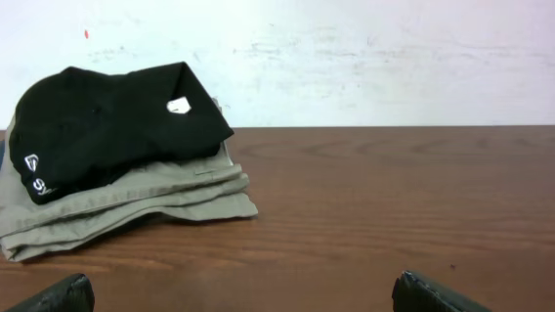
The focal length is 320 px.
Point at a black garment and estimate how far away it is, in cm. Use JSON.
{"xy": [98, 126], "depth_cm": 33.4}
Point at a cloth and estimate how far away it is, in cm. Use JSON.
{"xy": [189, 190], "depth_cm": 35.6}
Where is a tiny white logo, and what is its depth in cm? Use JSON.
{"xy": [32, 157], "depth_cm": 31.1}
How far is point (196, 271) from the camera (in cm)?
31.3
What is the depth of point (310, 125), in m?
0.62
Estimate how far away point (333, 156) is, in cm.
52.3
